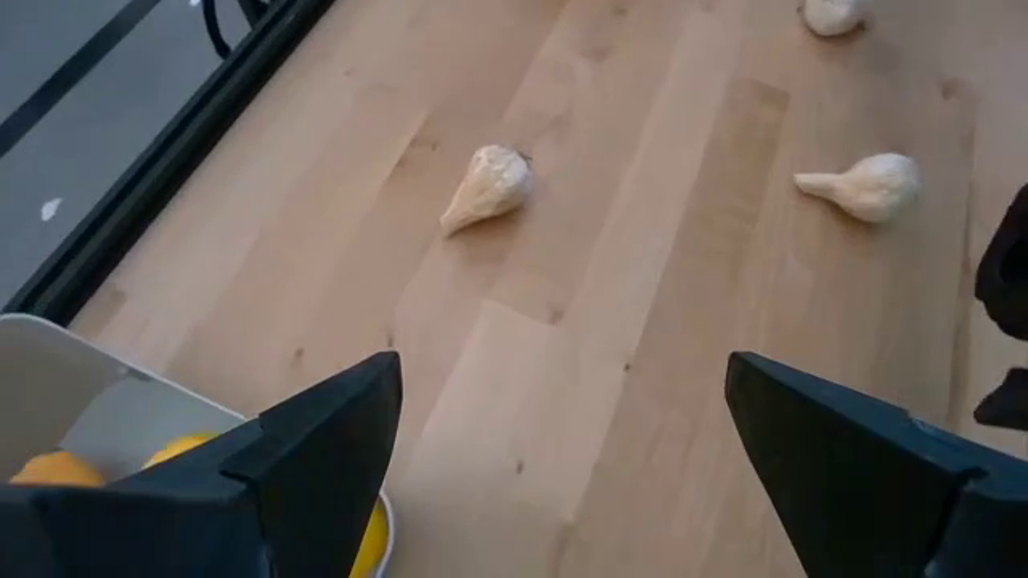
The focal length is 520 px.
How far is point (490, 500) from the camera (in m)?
0.274
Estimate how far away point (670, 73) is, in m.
0.394
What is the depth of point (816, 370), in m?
0.315
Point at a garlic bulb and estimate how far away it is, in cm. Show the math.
Location: (876, 187)
Edge pixels: (854, 165), (867, 220)
Size in pixels = sqrt((867 - 854)^2 + (220 - 165)^2) = 57 px
Physical size ≈ 3.7 cm
Distance from the camera = focal length * physical size / size in pixels = 520 * 3.7 / 57 = 33.8 cm
